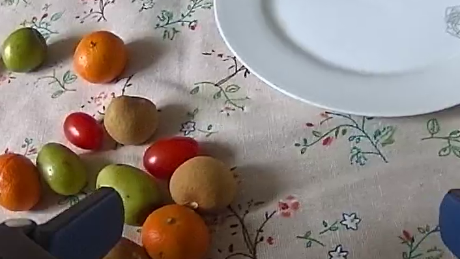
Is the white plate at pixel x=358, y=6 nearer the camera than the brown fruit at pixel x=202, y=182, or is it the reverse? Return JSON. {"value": "brown fruit"}
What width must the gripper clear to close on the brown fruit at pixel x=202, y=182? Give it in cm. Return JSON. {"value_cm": 3.0}
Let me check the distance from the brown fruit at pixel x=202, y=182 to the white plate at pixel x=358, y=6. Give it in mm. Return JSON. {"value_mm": 156}
